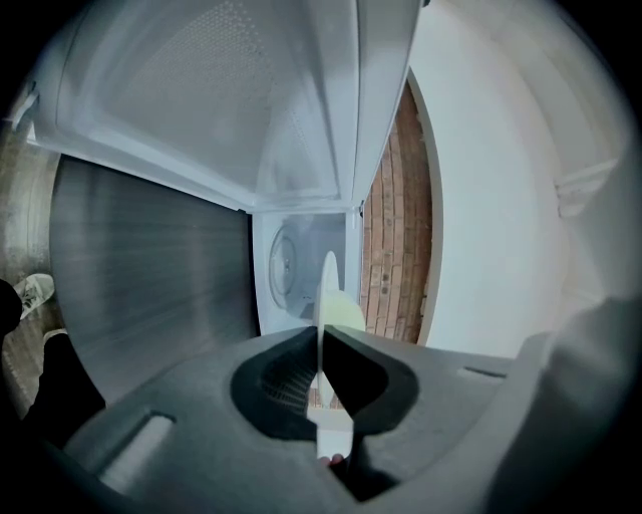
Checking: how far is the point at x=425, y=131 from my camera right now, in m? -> I'd say 0.581m.
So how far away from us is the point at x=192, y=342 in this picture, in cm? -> Around 18.1cm.
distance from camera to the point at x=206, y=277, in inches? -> Around 8.8in.
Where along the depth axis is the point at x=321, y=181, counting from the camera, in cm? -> 17.9cm or so.
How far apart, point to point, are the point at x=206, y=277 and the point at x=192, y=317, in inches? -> I'd say 2.8in.
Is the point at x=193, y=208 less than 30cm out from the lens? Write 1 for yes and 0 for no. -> 1
